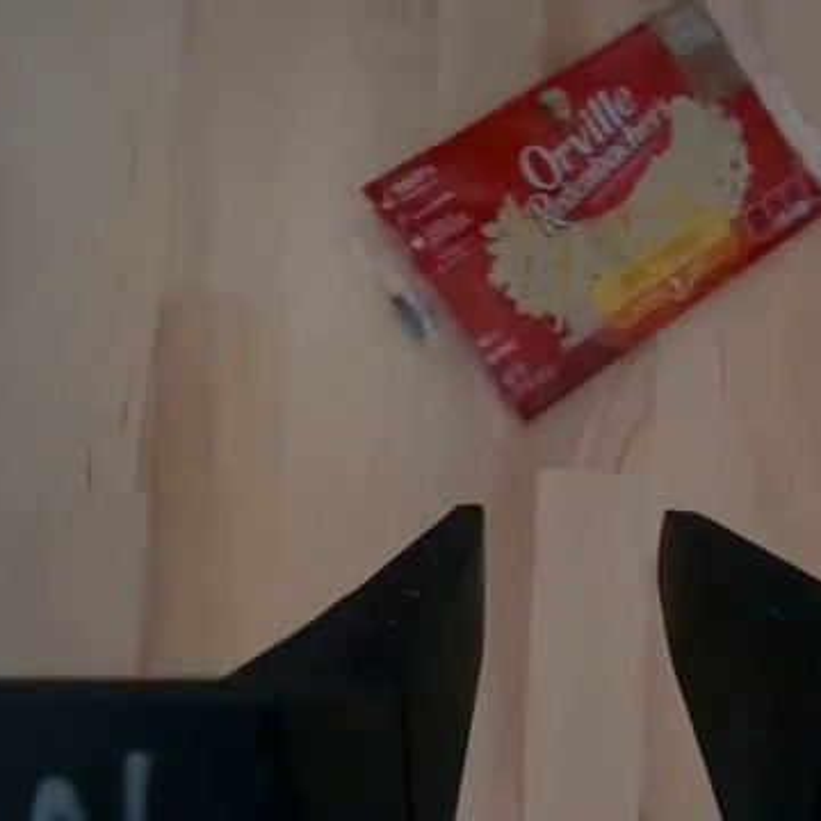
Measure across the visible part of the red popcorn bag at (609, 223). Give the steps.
Physical span ≈ 10.7 cm
Opposite edges: (520, 94), (674, 318)
Span in pixels = √((674 - 520)² + (318 - 94)²) = 272 px
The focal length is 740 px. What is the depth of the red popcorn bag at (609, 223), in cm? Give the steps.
Depth = focal length × physical span / span in pixels = 740 × 10.7 / 272 = 29.1 cm
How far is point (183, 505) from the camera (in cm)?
25.9
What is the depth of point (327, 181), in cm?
27.6
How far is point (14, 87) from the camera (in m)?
0.259
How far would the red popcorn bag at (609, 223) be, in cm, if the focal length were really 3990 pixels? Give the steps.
Depth = focal length × physical span / span in pixels = 3990 × 10.7 / 272 = 157.0 cm
